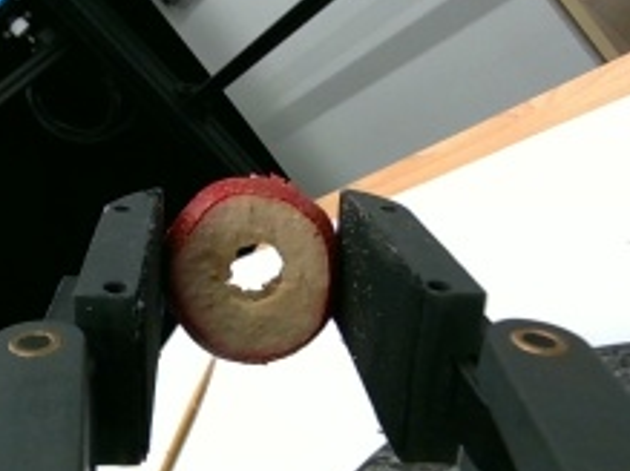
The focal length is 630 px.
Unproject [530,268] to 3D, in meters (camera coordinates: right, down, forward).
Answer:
(0.094, 0.014, 0.300)

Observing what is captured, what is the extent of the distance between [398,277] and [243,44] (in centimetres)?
168.8

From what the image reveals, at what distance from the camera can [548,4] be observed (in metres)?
1.377

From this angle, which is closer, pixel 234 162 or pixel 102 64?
pixel 102 64

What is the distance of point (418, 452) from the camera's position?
8.3 centimetres

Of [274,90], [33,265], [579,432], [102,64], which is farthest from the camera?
[274,90]

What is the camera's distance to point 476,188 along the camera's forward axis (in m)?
0.390

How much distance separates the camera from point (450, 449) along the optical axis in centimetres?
8.3

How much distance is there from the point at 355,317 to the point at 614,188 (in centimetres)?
24.1

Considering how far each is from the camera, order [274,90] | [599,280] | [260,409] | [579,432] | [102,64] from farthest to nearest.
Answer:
[274,90], [102,64], [260,409], [599,280], [579,432]

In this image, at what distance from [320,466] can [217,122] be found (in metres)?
1.369

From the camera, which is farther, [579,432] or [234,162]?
[234,162]

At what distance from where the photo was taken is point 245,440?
0.352 metres

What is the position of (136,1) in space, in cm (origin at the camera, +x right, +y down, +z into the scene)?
(-44.0, -58.2, 147.6)

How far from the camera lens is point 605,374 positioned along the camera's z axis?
71 millimetres

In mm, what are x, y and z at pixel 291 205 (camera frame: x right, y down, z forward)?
(-4, -5, 104)

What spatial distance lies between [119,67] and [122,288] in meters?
1.475

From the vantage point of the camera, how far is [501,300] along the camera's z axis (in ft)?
0.975

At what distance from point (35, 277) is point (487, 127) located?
1.105 metres

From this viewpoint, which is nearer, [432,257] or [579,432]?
[579,432]

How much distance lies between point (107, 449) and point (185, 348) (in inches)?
18.42

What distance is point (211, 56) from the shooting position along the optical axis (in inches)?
67.92

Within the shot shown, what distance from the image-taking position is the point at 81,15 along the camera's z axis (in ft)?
4.454
